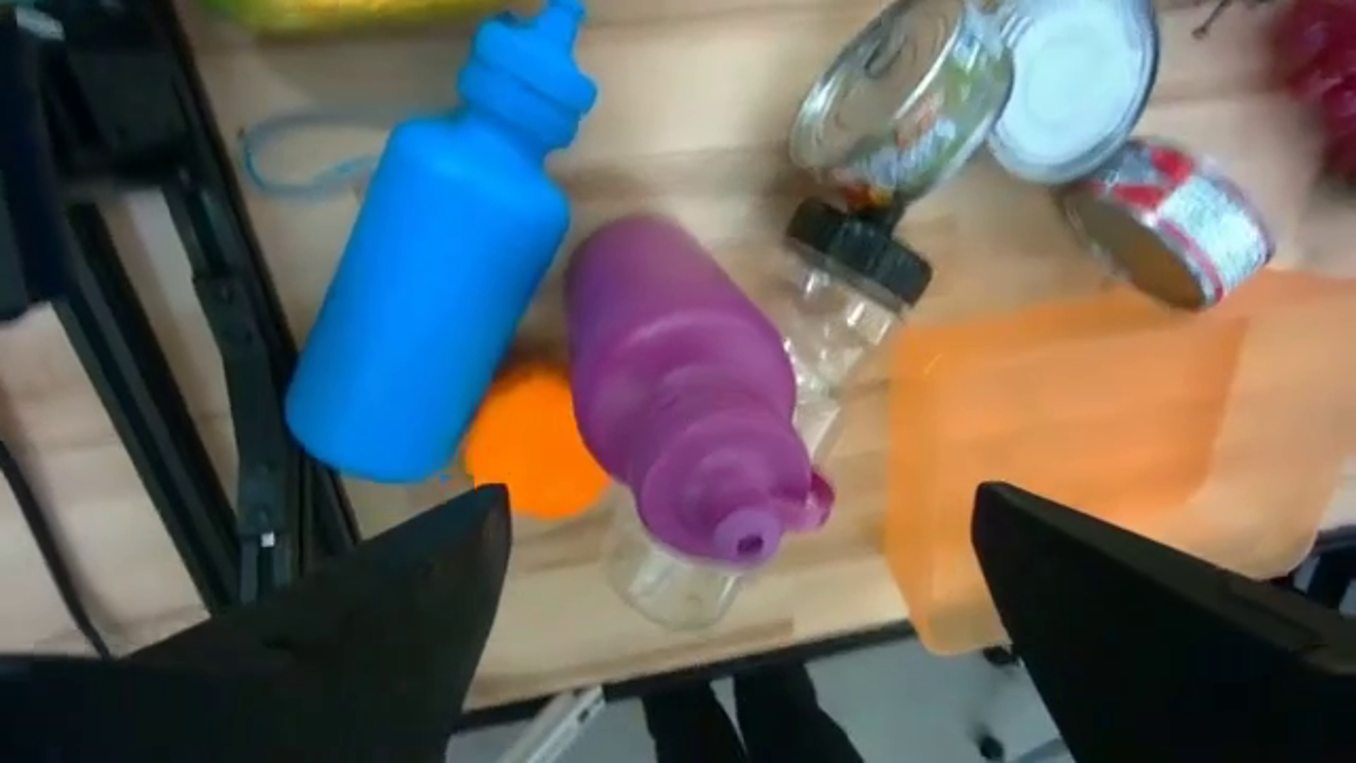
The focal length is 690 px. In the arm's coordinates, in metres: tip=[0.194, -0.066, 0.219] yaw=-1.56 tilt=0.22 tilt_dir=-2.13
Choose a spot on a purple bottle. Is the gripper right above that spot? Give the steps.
Purple bottle: at (689, 414)
Spot straight below the gripper: (613, 204)
Offset right in the image ≈ 0.003 m
Offset up in the image ≈ -0.018 m
Image right, in the arm's axes = (cos(yaw), sin(yaw)) = (cos(-1.56), sin(-1.56)) = (0.011, -1.000)
Image up, in the arm's axes = (-sin(yaw), cos(yaw)) = (1.000, 0.011)
Move = offset right × image right + offset up × image up = 0.003 × (0.011, -1.000) + (-0.018) × (1.000, 0.011) = (-0.018, -0.003) m
Target = tip + move = (0.194, -0.066) + (-0.018, -0.003) = (0.176, -0.069) m
Distance to move = √((-0.018)² + (-0.003)²) = 0.018 m
Lined up (within 0.02 m)? 0.018 < 0.02, so yes
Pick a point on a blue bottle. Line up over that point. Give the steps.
Blue bottle: at (424, 276)
Spot straight below the gripper: (613, 204)
Offset right in the image ≈ -0.075 m
Offset up in the image ≈ -0.009 m
Image right, in the arm's axes = (cos(yaw), sin(yaw)) = (cos(-1.56), sin(-1.56)) = (0.011, -1.000)
Image up, in the arm's axes = (-sin(yaw), cos(yaw)) = (1.000, 0.011)
Move = offset right × image right + offset up × image up = -0.075 × (0.011, -1.000) + (-0.009) × (1.000, 0.011) = (-0.010, 0.075) m
Target = tip + move = (0.194, -0.066) + (-0.010, 0.075) = (0.184, 0.009) m
Distance to move = √((-0.010)² + 0.075²) = 0.076 m
Already lined up (within 0.02 m)? 0.076 ≥ 0.02, so no
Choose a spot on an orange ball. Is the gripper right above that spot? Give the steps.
Orange ball: at (530, 441)
Spot straight below the gripper: (613, 204)
Offset right in the image ≈ -0.046 m
Offset up in the image ≈ -0.091 m
Image right, in the arm's axes = (cos(yaw), sin(yaw)) = (cos(-1.56), sin(-1.56)) = (0.011, -1.000)
Image up, in the arm's axes = (-sin(yaw), cos(yaw)) = (1.000, 0.011)
Move = offset right × image right + offset up × image up = -0.046 × (0.011, -1.000) + (-0.091) × (1.000, 0.011) = (-0.092, 0.045) m
Target = tip + move = (0.194, -0.066) + (-0.092, 0.045) = (0.102, -0.021) m
Distance to move = √((-0.092)² + 0.045²) = 0.102 m
Lined up (within 0.02 m)? 0.102 ≥ 0.02, so no
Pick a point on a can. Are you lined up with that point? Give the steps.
Can: at (1166, 213)
Spot straight below the gripper: (613, 204)
Offset right in the image ≈ 0.234 m
Offset up in the image ≈ 0.000 m
Image right, in the arm's axes = (cos(yaw), sin(yaw)) = (cos(-1.56), sin(-1.56)) = (0.011, -1.000)
Image up, in the arm's axes = (-sin(yaw), cos(yaw)) = (1.000, 0.011)
Move = offset right × image right + offset up × image up = 0.234 × (0.011, -1.000) + 0.000 × (1.000, 0.011) = (0.003, -0.234) m
Target = tip + move = (0.194, -0.066) + (0.003, -0.234) = (0.197, -0.300) m
Distance to move = √(0.003² + (-0.234)²) = 0.234 m
Lined up (within 0.02 m)? 0.234 ≥ 0.02, so no
